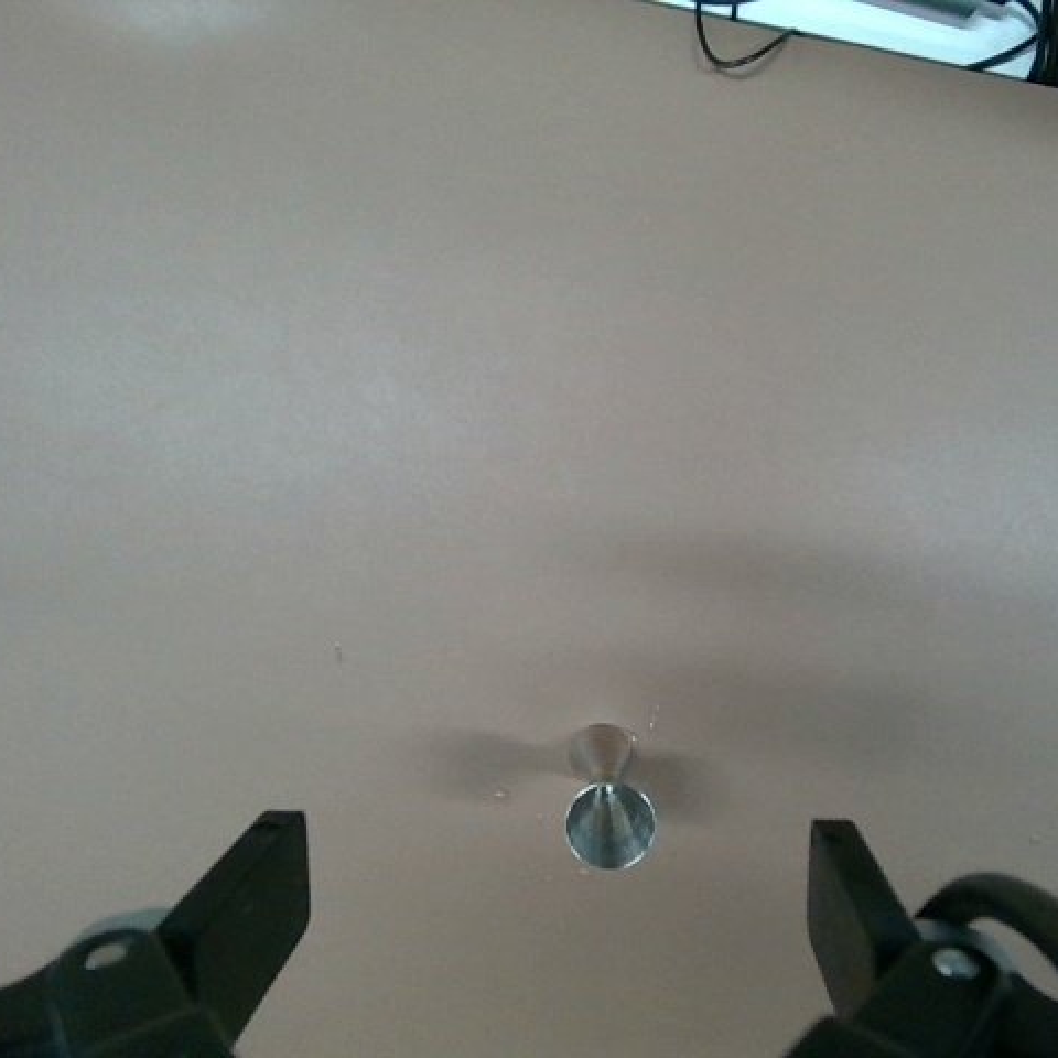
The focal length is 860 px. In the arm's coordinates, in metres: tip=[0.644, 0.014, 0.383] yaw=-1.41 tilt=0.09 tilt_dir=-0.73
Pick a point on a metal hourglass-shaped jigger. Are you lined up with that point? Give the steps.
Metal hourglass-shaped jigger: at (609, 816)
Going straight down, the gripper lands at: (557, 616)
Error right in the image ≈ 0.027 m
Error up in the image ≈ -0.103 m
Image right, in the arm's axes = (cos(yaw), sin(yaw)) = (cos(-1.41), sin(-1.41)) = (0.160, -0.987)
Image up, in the arm's axes = (-sin(yaw), cos(yaw)) = (0.987, 0.160)
Move = error right × image right + error up × image up = 0.027 × (0.160, -0.987) + (-0.103) × (0.987, 0.160) = (-0.097, -0.043) m
New position = tip + move = (0.644, 0.014) + (-0.097, -0.043) = (0.547, -0.029) m
Length of the move = √((-0.097)² + (-0.043)²) = 0.106 m
Lined up (within 0.02 m)? 0.106 ≥ 0.02, so no
